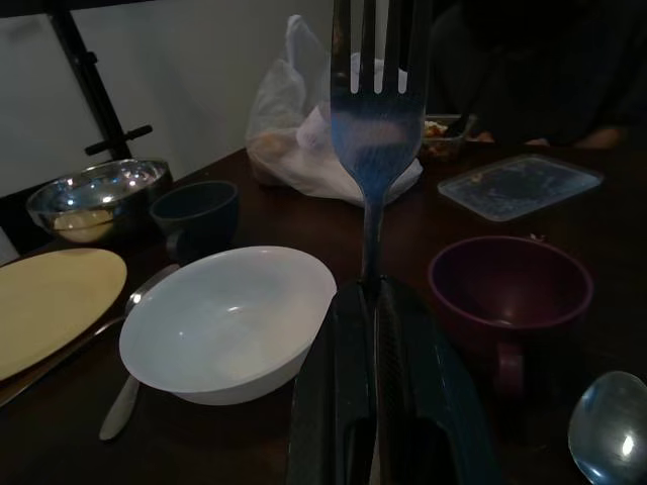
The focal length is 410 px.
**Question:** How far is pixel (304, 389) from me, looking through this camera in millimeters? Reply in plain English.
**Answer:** The depth is 70 mm.

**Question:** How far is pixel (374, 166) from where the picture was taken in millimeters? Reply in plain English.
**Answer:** Looks like 104 mm.

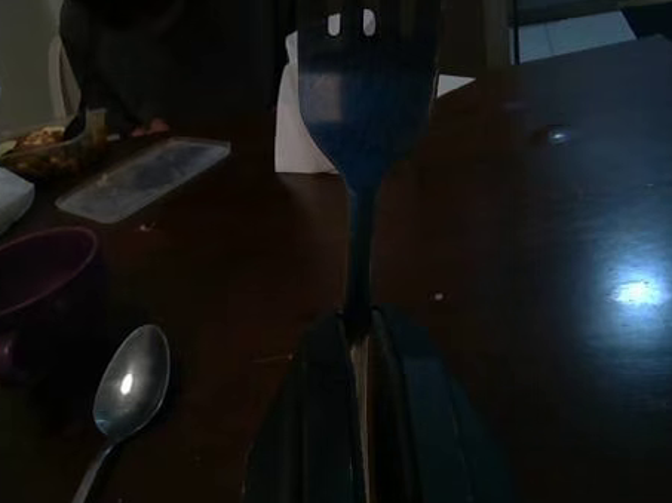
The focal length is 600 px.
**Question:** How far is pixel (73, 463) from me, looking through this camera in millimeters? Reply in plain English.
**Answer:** The depth is 283 mm.

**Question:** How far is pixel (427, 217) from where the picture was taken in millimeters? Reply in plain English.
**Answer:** Looks like 422 mm.

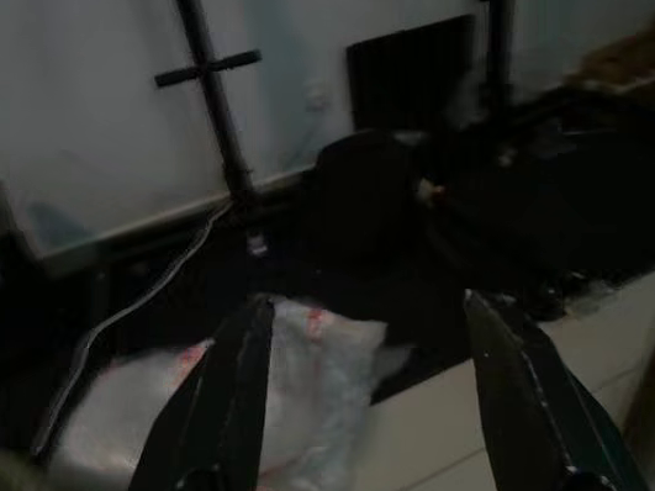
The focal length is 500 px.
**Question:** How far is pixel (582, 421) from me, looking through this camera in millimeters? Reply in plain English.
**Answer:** The depth is 71 mm.

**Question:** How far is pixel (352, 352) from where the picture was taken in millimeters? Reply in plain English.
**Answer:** Looks like 1038 mm.

